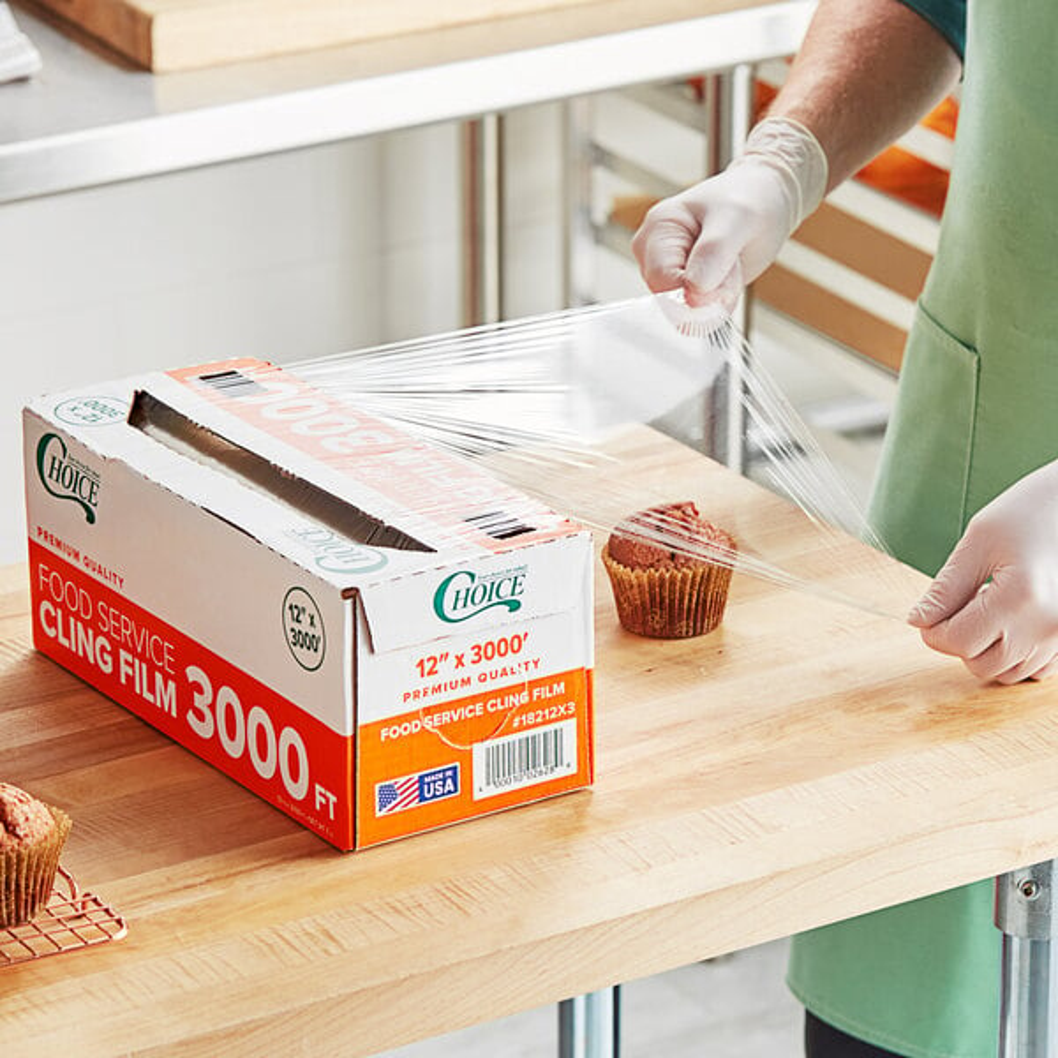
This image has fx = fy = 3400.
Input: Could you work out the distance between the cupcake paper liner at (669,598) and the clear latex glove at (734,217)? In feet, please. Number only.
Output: 1.1
